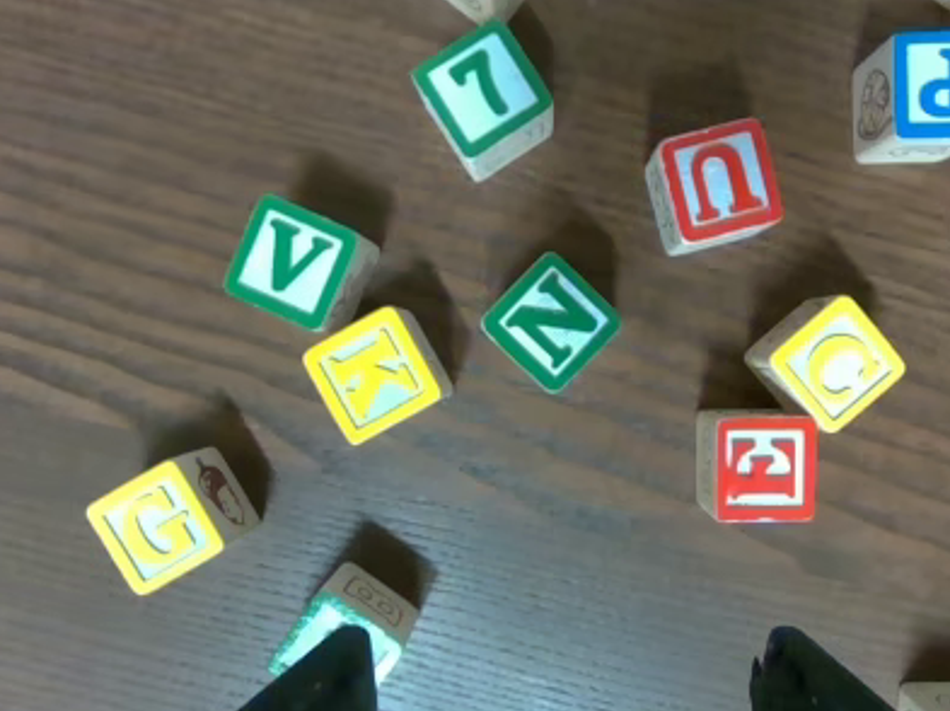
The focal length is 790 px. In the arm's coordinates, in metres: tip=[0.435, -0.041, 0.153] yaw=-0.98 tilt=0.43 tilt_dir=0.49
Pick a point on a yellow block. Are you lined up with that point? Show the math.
Yellow block: pixel (835, 361)
Where the gripper would land: (532, 486)
Offset right in the picture ~ 0.085 m
Offset up in the picture ~ 0.041 m
Picture right, in the arm's axes = (cos(yaw), sin(yaw)) = (cos(-0.98), sin(-0.98)) = (0.557, -0.830)
Picture up, in the arm's axes = (-sin(yaw), cos(yaw)) = (0.830, 0.557)
Move = offset right * picture right + offset up * picture up = 0.085 * (0.557, -0.830) + 0.041 * (0.830, 0.557) = (0.081, -0.048) m
Target = tip + move = (0.435, -0.041) + (0.081, -0.048) = (0.516, -0.089) m
Distance to move = sqrt(0.081**2 + (-0.048)**2) = 0.094 m
Lined up (within 0.02 m)? 0.094 >= 0.02, so no
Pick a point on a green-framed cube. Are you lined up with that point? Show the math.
Green-framed cube: pixel (549, 320)
Where the gripper would land: (532, 486)
Offset right in the picture ~ 0.003 m
Offset up in the picture ~ 0.051 m
Picture right, in the arm's axes = (cos(yaw), sin(yaw)) = (cos(-0.98), sin(-0.98)) = (0.557, -0.830)
Picture up, in the arm's axes = (-sin(yaw), cos(yaw)) = (0.830, 0.557)
Move = offset right * picture right + offset up * picture up = 0.003 * (0.557, -0.830) + 0.051 * (0.830, 0.557) = (0.044, 0.026) m
Target = tip + move = (0.435, -0.041) + (0.044, 0.026) = (0.479, -0.015) m
Distance to move = sqrt(0.044**2 + 0.026**2) = 0.051 m
Lined up (within 0.02 m)? 0.051 >= 0.02, so no
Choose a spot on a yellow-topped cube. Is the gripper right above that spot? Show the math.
Yellow-topped cube: pixel (170, 518)
Where the gripper would land: (532, 486)
Offset right in the picture ~ -0.103 m
Offset up in the picture ~ -0.005 m
Picture right, in the arm's axes = (cos(yaw), sin(yaw)) = (cos(-0.98), sin(-0.98)) = (0.557, -0.830)
Picture up, in the arm's axes = (-sin(yaw), cos(yaw)) = (0.830, 0.557)
Move = offset right * picture right + offset up * picture up = -0.103 * (0.557, -0.830) + (-0.005) * (0.830, 0.557) = (-0.062, 0.083) m
Target = tip + move = (0.435, -0.041) + (-0.062, 0.083) = (0.373, 0.042) m
Distance to move = sqrt((-0.062)**2 + 0.083**2) = 0.104 m
Lined up (within 0.02 m)? 0.104 >= 0.02, so no
